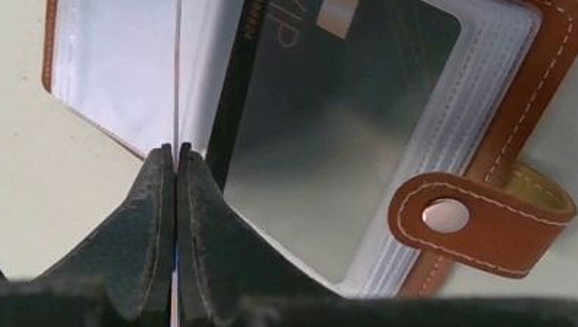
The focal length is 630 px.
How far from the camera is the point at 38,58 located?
9.36 inches

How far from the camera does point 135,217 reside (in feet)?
0.323

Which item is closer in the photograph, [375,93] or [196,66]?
[375,93]

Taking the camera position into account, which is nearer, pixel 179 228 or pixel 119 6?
pixel 179 228

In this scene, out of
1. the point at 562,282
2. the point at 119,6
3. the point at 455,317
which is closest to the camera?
the point at 455,317

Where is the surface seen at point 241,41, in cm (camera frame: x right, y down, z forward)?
(-1.3, -3.4, 17.0)

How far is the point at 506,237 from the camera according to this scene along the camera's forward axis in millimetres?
153

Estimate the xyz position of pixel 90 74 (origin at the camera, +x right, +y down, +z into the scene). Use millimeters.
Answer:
(-70, -31, 213)

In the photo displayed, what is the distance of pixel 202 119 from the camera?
0.192m

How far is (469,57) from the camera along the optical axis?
0.143 metres

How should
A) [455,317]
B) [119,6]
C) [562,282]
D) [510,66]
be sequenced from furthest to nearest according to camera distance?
1. [119,6]
2. [562,282]
3. [510,66]
4. [455,317]

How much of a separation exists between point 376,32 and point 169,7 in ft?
0.221

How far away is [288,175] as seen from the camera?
0.181 meters

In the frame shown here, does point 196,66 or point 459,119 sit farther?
point 196,66

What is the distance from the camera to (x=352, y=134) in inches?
6.47

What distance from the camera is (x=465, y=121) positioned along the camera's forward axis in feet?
0.491

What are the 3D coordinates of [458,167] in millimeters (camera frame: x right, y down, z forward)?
(39, 0, 156)

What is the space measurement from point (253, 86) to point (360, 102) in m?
0.032

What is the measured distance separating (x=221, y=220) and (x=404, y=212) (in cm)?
6.2

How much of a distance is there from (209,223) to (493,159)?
83 mm

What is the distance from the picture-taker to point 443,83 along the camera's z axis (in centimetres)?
14.7

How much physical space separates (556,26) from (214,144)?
9.7 cm
